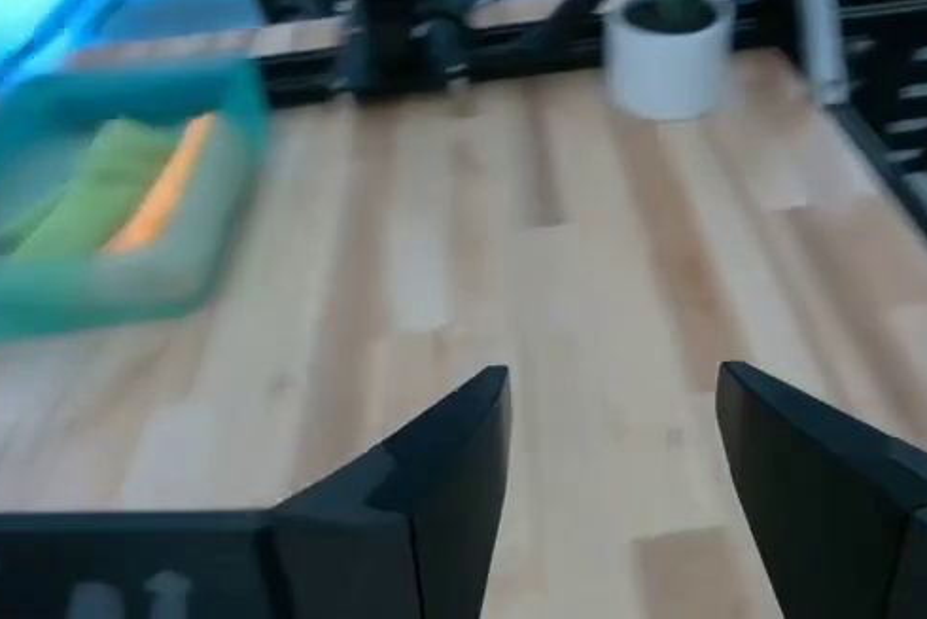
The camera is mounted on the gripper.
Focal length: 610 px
gap fingertips the white pot at column 668, row 53: 17.0 inches
fingertips to the basket at column 57, row 298 along approach axis: 10.0 inches
the basket at column 57, row 298 left or right of hand: Left
